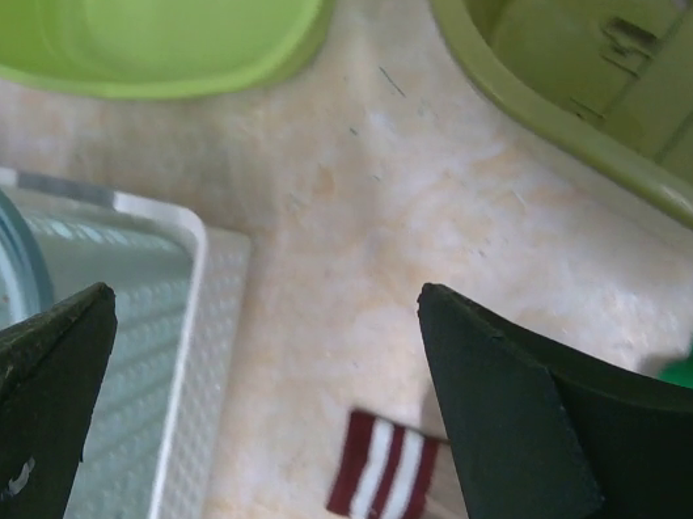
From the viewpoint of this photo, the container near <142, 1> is 393 millimeters away.
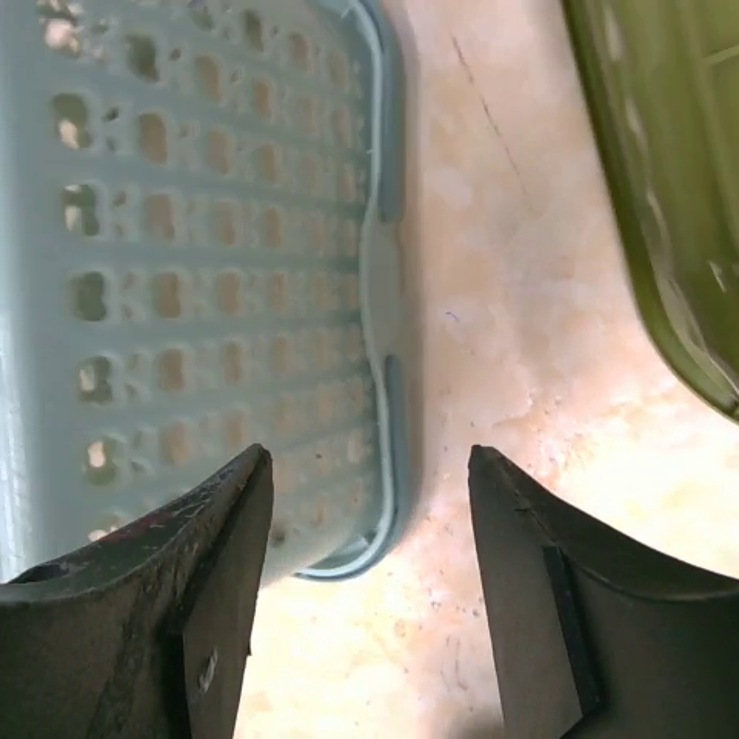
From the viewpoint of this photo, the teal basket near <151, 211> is 170 millimeters away.
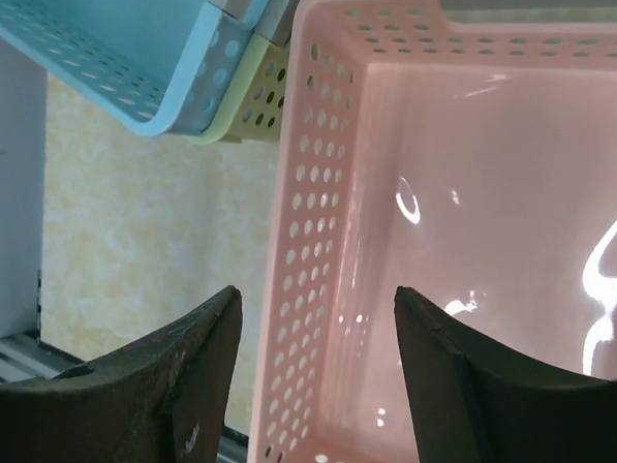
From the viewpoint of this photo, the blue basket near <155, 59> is 279 millimeters away.
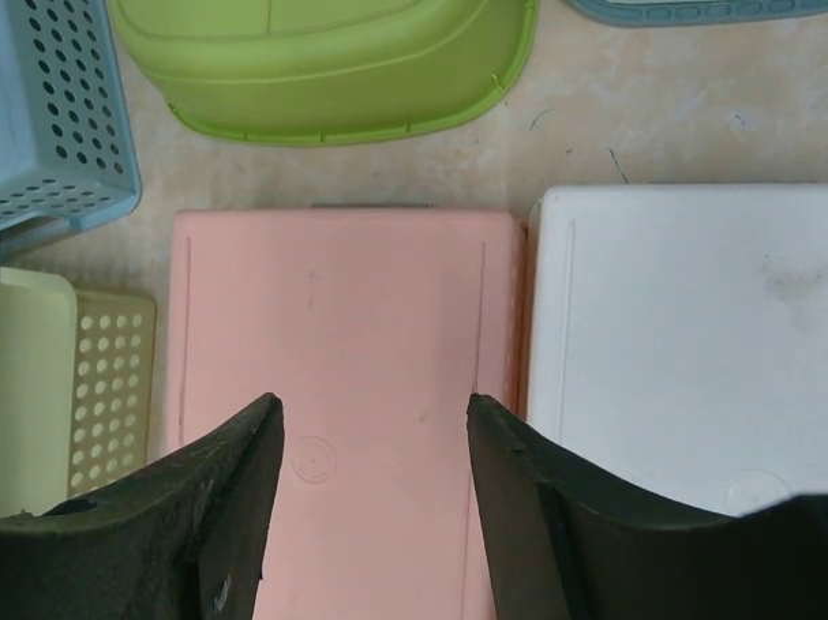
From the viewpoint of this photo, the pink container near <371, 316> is 270 millimeters away.
